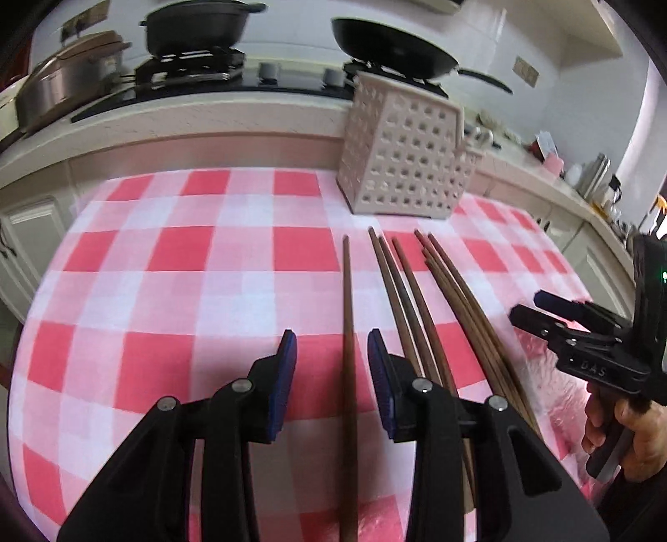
Let me know the depth of point [322, 267]. In millimetres, please. Format: JSON

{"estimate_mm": 216}

Which is more close to camera, point [433, 412] or point [315, 100]? Format: JSON

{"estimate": "point [433, 412]"}

Compare the depth of point [182, 312] and point [247, 414]; which is closer to the camera? Format: JSON

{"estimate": "point [247, 414]"}

What distance separates point [377, 79] from the camera in millimetres? Format: JSON

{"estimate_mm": 183}

